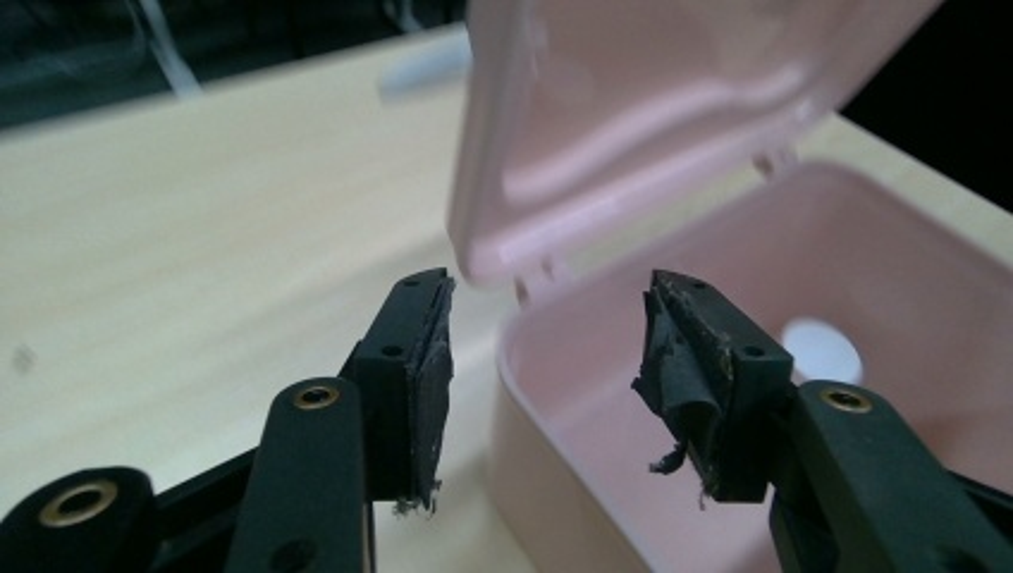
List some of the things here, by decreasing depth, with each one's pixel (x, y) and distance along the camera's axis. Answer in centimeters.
- white plastic object: [820, 349], 26.9 cm
- pink plastic box: [584, 115], 17.7 cm

